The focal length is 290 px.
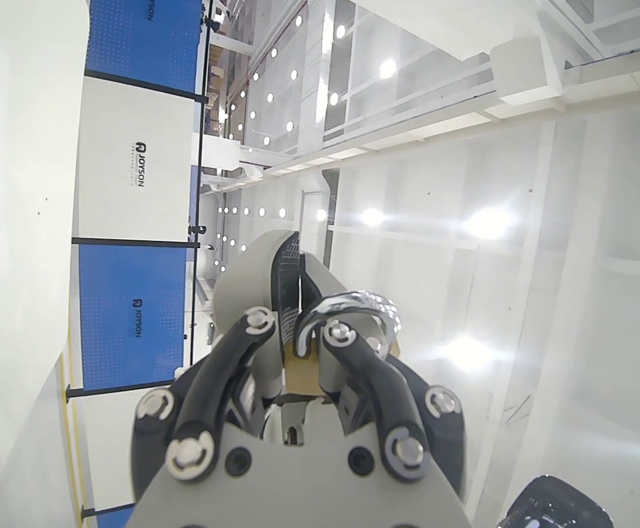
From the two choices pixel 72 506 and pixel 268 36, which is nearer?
pixel 72 506

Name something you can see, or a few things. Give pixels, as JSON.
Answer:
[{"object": "silver shackle", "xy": [359, 303]}]

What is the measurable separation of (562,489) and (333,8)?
7.439 metres

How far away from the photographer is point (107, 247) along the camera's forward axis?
99.67 inches

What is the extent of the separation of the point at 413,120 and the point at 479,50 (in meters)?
1.257

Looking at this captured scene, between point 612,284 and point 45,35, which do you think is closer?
point 45,35

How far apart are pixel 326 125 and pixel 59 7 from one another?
6964 millimetres

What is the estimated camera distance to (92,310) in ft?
8.492

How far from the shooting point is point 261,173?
7228 mm

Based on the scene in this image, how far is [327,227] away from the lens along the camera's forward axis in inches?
279.27

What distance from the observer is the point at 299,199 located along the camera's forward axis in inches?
290.14

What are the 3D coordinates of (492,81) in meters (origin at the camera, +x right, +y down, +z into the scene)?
(2.480, -2.617, 4.071)

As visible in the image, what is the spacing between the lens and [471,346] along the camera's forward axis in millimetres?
4731

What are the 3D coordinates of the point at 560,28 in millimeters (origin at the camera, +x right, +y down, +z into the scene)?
(2849, -2766, 3177)

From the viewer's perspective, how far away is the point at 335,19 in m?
5.690

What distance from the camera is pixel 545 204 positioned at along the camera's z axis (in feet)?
13.707

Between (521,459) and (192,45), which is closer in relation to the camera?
(192,45)

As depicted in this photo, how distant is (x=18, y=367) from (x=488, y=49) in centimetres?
500.5
